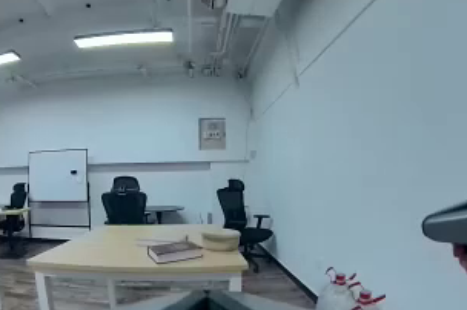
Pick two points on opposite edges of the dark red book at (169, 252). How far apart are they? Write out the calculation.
Real size ≈ 23.1 cm
Opposite edges: (149, 255), (200, 248)
Size in the image = √((200 − 149)² + (255 − 248)²) = 51 px
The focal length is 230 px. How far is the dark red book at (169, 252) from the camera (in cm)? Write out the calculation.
Distance = focal length × real size ÷ size in the image = 230 × 23.1 ÷ 51 = 104.2 cm
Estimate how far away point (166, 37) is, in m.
2.463
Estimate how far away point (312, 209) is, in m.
1.987
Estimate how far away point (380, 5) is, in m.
0.964
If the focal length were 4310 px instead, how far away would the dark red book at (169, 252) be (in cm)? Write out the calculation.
Distance = focal length × real size ÷ size in the image = 4310 × 23.1 ÷ 51 = 1952.2 cm
